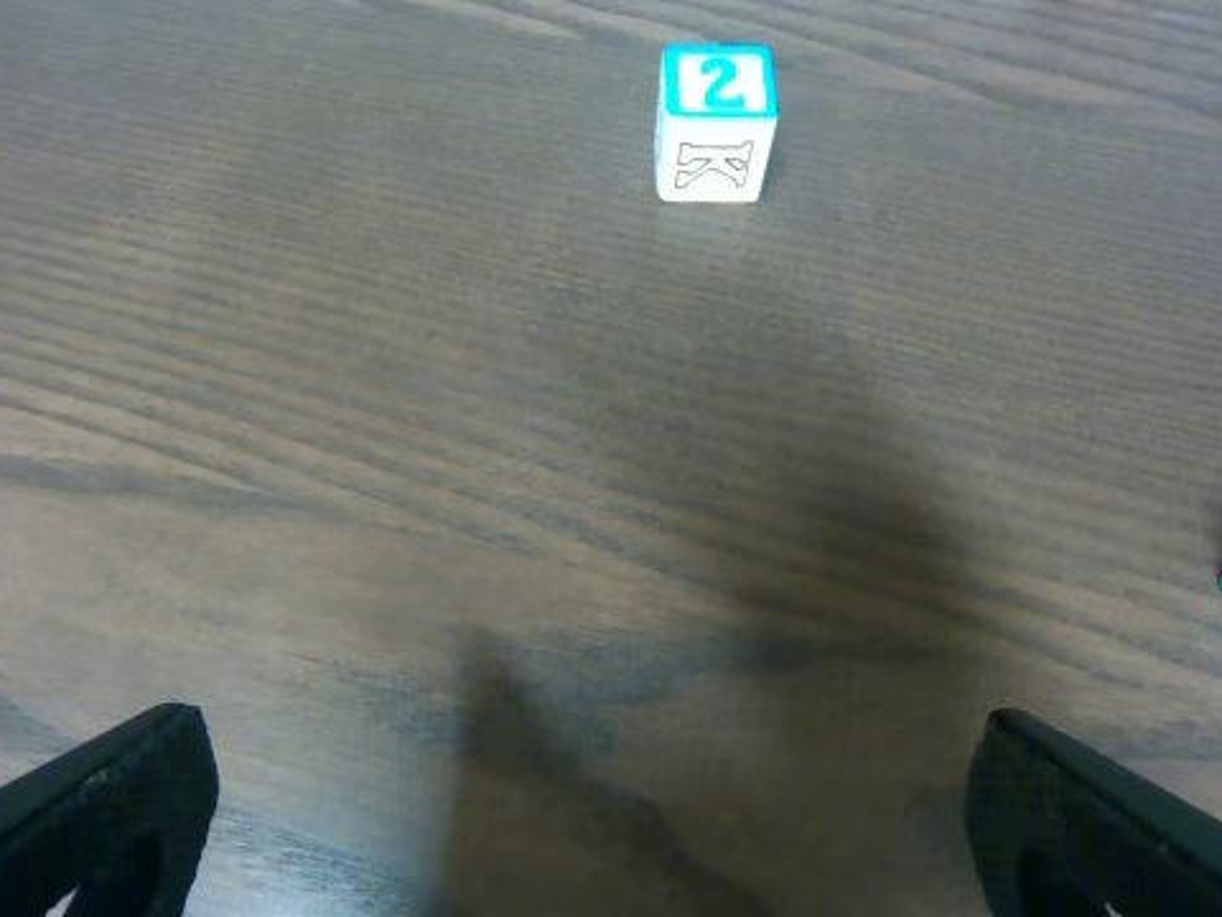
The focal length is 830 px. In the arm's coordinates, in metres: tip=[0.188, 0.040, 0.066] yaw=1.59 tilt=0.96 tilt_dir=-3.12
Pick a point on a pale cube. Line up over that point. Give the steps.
Pale cube: pixel (716, 80)
Going straight down, the gripper lands at: (580, 817)
Error right in the image ≈ 0.034 m
Error up in the image ≈ 0.176 m
Image right, in the arm's axes = (cos(yaw), sin(yaw)) = (cos(1.59), sin(1.59)) = (-0.019, 1.000)
Image up, in the arm's axes = (-sin(yaw), cos(yaw)) = (-1.000, -0.019)
Move = error right × image right + error up × image up = 0.034 × (-0.019, 1.000) + 0.176 × (-1.000, -0.019) = (-0.177, 0.031) m
Target = tip + move = (0.188, 0.040) + (-0.177, 0.031) = (0.011, 0.071) m
Distance to move = √((-0.177)² + 0.031²) = 0.180 m
Lined up to begin with (within 0.02 m)? 0.180 ≥ 0.02, so no
